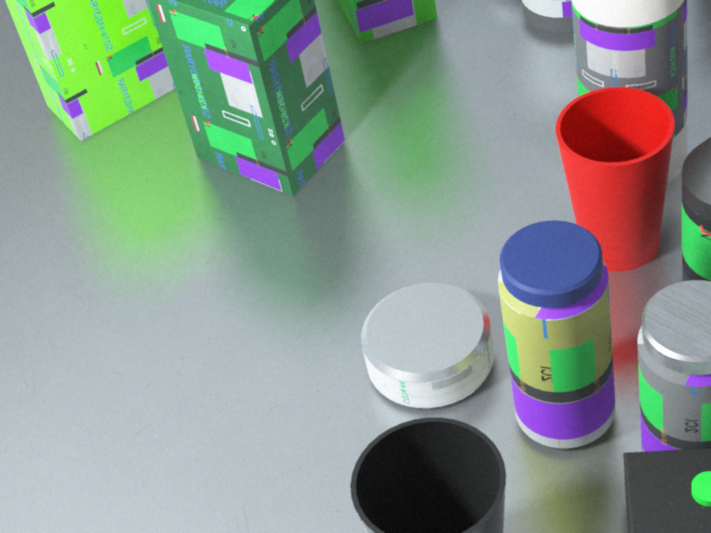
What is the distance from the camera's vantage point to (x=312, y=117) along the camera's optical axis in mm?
1135

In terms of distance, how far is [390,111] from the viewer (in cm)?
120.0

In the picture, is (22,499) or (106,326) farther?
(106,326)

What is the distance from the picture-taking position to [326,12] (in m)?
1.30

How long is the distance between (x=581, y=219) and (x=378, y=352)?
166 millimetres

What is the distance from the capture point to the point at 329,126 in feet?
3.80

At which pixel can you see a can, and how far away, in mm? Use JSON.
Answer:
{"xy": [428, 345], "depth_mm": 983}

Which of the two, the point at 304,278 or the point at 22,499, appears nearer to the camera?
the point at 22,499

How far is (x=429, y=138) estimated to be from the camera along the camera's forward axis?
1.17 meters

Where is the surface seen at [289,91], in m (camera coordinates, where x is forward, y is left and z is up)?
(1.100, 0.047, 0.126)

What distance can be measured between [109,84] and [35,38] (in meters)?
0.07

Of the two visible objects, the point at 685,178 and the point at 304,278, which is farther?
the point at 304,278

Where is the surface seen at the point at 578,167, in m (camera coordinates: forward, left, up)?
(0.978, -0.143, 0.063)

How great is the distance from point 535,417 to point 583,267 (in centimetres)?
12.2

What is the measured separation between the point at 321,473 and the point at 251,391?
88 mm

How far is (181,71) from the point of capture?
1.12 meters

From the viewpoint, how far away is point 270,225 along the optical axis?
44.62 inches

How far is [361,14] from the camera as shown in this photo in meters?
1.24
